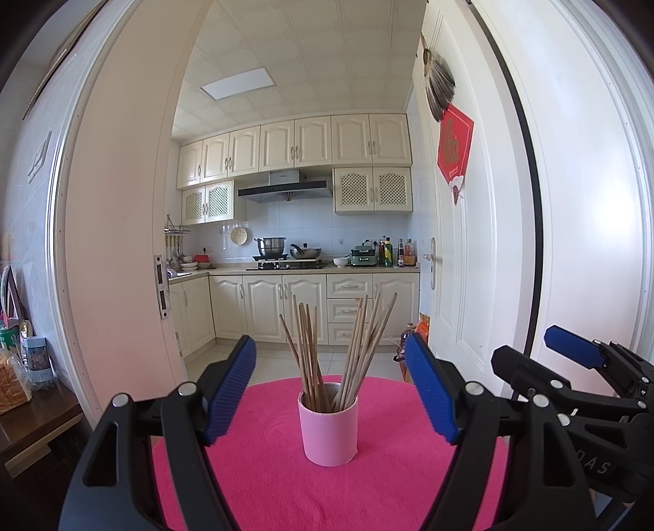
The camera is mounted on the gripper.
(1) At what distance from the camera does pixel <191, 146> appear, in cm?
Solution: 240.8
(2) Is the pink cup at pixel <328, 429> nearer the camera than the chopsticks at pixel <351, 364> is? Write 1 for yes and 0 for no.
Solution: 1
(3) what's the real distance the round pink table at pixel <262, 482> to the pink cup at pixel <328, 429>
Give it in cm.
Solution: 12.9
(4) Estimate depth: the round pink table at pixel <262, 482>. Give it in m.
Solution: 0.246
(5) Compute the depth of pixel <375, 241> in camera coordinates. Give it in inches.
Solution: 102.4
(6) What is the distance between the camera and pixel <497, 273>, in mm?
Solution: 518
